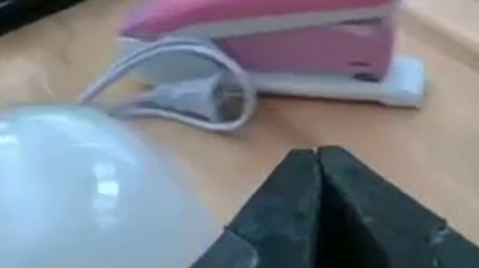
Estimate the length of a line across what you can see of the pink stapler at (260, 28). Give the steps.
Actual size ≈ 13.7 cm
Opposite edges: (123, 28), (393, 28)
Size in pixels = 393 − 123 = 270 px
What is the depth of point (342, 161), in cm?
9.9
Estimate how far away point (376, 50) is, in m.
0.289
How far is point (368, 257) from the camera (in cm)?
7.3
